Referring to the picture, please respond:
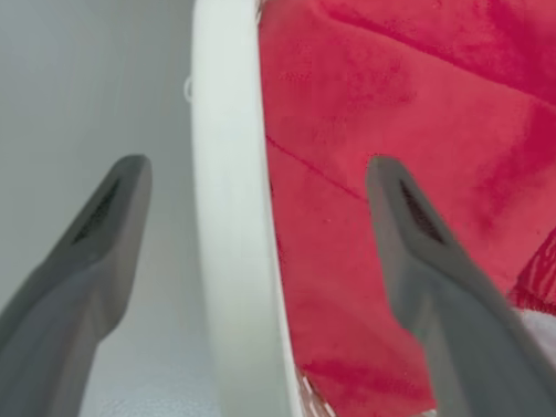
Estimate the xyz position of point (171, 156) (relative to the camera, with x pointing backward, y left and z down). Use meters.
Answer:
(-0.215, 0.043, -0.021)

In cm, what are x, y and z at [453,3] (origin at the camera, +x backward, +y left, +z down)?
(-14.9, -4.9, -5.7)

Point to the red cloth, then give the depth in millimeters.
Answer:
(472,61), 153 millimeters

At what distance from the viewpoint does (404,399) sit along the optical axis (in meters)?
0.180

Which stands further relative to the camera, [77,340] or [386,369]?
[386,369]

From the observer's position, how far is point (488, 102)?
0.498 feet

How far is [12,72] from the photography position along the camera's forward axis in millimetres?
199

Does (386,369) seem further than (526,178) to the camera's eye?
Yes

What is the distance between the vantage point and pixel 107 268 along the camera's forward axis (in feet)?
0.268

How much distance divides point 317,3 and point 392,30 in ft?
0.072

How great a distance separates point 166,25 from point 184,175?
60 mm

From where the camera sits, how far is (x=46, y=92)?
0.664ft

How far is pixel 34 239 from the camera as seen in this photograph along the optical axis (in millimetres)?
211

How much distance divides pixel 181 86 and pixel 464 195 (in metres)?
0.117

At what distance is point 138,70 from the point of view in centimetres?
20.7

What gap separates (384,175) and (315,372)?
101mm

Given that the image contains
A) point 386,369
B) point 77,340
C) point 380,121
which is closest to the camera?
point 77,340

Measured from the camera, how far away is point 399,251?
0.086m
